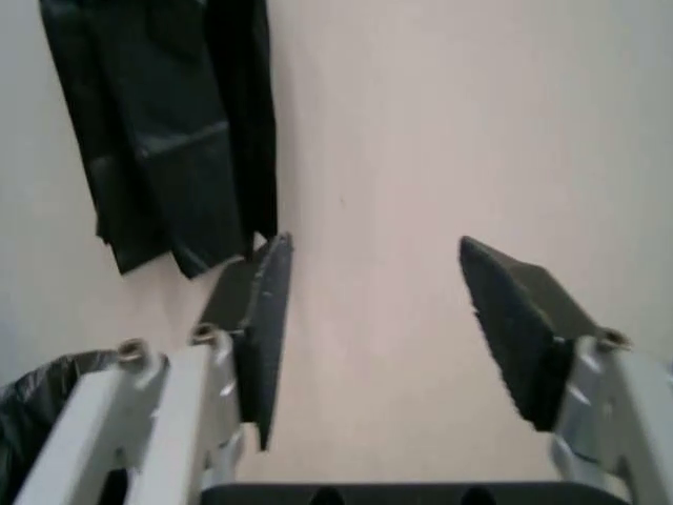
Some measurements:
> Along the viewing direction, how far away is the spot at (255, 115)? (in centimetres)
Approximately 39.2 centimetres.
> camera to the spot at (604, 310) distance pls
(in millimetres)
Roughly 469 millimetres.
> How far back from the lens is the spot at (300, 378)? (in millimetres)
About 540 millimetres.
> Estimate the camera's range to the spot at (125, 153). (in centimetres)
Maybe 41.2 centimetres.
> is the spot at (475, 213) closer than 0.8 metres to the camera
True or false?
True.
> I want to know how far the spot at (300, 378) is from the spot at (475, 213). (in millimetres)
I'd say 318 millimetres.
